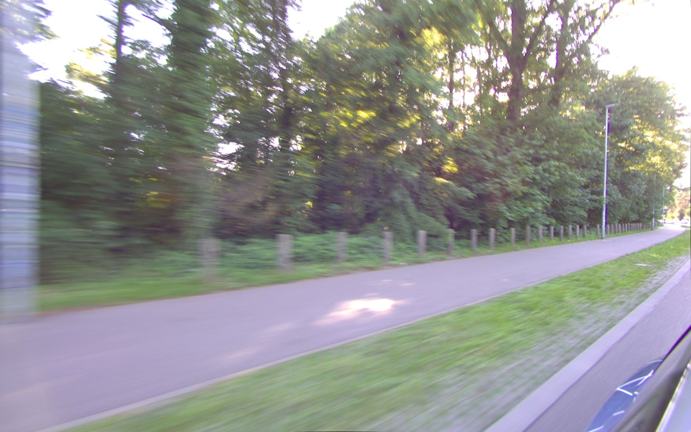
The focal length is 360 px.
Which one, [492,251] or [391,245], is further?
[492,251]

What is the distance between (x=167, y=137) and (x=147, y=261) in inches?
104

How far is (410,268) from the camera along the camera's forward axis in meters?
9.31

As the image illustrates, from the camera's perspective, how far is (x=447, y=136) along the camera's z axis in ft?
44.2

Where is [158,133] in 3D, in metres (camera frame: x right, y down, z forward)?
(-3.92, -1.62, 7.68)

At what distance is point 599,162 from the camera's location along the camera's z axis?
27206 mm

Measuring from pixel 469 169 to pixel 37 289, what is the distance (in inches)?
562

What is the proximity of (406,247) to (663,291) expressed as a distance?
638 centimetres

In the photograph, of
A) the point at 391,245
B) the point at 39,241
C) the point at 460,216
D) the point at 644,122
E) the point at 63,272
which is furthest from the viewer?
the point at 644,122

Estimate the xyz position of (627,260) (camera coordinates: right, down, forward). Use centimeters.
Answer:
(928, 151, 1156)

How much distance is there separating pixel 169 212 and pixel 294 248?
10.4 ft

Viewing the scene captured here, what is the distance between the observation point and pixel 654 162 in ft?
111

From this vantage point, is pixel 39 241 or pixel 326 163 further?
pixel 326 163

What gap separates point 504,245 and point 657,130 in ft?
107

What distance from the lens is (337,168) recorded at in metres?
13.6

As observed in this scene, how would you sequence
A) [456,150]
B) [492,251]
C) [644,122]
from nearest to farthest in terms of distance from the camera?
[492,251] < [456,150] < [644,122]

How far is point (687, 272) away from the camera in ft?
31.8

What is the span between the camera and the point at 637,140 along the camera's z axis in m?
30.5

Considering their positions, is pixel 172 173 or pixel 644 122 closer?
pixel 172 173

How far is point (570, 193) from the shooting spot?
23.8 m

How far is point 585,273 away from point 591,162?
20.1 meters

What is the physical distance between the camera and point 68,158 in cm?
691

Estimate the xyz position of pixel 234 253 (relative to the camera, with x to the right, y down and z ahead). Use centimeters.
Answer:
(-278, 105, 934)
